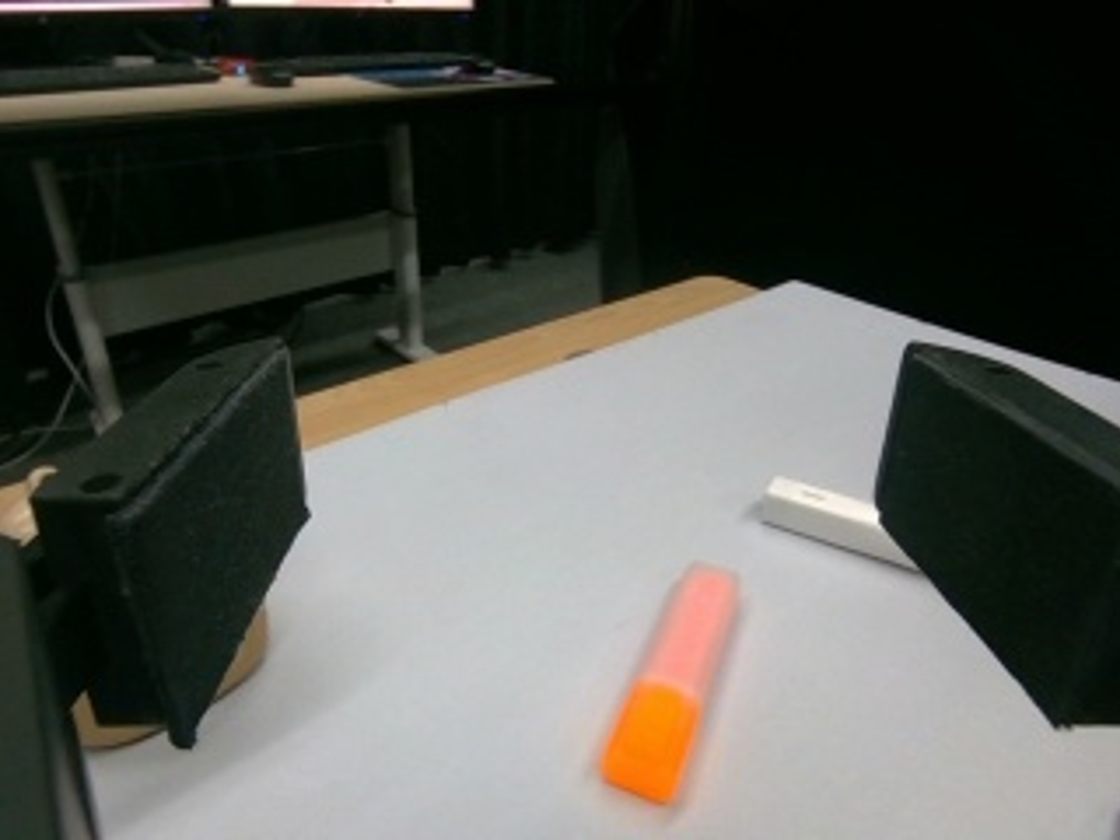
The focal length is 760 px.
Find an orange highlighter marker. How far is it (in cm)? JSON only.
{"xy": [649, 743], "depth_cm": 25.9}
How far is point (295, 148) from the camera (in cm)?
202.7
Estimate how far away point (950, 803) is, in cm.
25.8
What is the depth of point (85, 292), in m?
1.457
